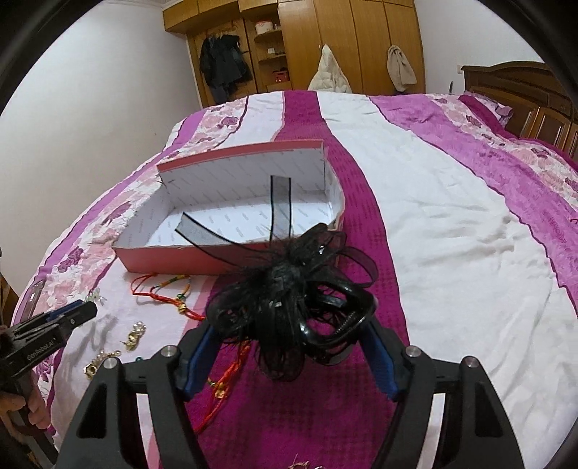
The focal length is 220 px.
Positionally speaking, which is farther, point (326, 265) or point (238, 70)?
point (238, 70)

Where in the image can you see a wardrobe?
(323, 39)

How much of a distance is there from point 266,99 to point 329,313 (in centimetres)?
124.9

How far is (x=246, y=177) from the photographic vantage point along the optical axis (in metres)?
0.319

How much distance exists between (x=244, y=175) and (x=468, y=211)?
341 millimetres

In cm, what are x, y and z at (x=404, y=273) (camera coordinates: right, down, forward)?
(10.9, 2.2, 18.9)

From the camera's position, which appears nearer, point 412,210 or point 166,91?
point 412,210

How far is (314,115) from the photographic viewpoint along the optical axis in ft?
2.899

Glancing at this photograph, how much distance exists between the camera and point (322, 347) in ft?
0.271

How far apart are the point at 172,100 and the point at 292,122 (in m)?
2.236

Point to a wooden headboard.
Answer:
[524,90]

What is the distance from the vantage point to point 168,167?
305 mm

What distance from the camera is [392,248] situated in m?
0.216

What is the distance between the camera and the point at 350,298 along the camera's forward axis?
8.9cm

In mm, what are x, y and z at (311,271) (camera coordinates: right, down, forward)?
(10, 9, 97)

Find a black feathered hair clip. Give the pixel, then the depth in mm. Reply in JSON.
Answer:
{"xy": [289, 299], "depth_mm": 88}

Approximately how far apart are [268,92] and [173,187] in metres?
2.695

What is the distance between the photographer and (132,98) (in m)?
1.369

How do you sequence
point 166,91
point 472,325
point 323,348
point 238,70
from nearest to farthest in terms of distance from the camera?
1. point 323,348
2. point 472,325
3. point 166,91
4. point 238,70

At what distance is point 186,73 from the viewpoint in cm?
208.7
